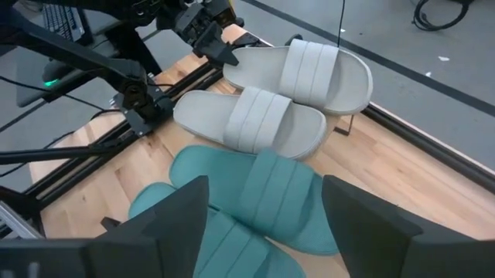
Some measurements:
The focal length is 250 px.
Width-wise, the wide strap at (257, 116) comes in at 2.8 inches.
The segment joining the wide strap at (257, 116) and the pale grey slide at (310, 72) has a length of 3.9 inches.
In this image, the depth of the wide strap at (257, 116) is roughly 13.9 inches.
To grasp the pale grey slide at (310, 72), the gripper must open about 3.3 inches.
